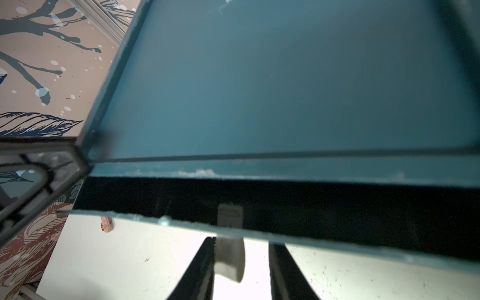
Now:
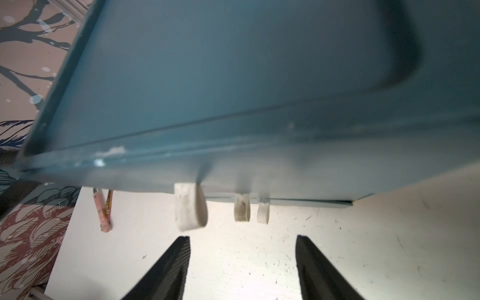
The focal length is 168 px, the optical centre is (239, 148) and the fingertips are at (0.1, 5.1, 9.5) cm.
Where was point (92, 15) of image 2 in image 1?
[136, 26]
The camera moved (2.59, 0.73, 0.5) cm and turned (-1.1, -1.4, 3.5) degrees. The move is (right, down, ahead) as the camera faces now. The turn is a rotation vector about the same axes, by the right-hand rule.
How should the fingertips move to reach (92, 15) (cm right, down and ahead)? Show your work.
Match in image 1: (136, 26)
Lens distortion: small
Without the rotation = (136, 26) rotated by (1.1, 1.4, -3.5) degrees = (133, 29)
Disparity in x = 133 - 92 = 41 px
Pixels from centre = 133 - 239 = -106 px
Depth = (focal length * move right - pixels from centre * move ahead) / disparity = (168 * 2.59 - (-106) * 0.5) / 41 = (435.12 - (-53)) / 41 = 488.12 / 41 = 11.9 cm
Right of the camera ≈ -10.4 cm
Down from the camera ≈ -8.8 cm
From the fingertips = (right, down, depth) - fingertips = (-10.4, -8.8, 11.9) - (0.1, 5.1, 9.5) = (-10.5, -13.9, 2.4) cm
Would the fingertips close on that exact spot? no
